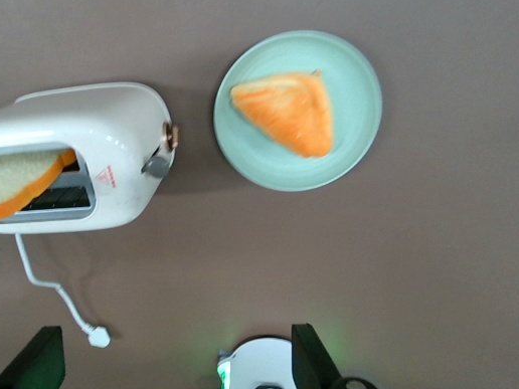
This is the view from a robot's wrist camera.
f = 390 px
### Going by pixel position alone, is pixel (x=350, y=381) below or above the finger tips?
below

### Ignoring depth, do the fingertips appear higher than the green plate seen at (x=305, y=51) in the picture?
no

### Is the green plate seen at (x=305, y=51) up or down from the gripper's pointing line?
up

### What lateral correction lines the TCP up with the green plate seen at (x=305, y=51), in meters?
right 0.125 m

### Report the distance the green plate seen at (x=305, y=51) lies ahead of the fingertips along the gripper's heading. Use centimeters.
32.6 cm

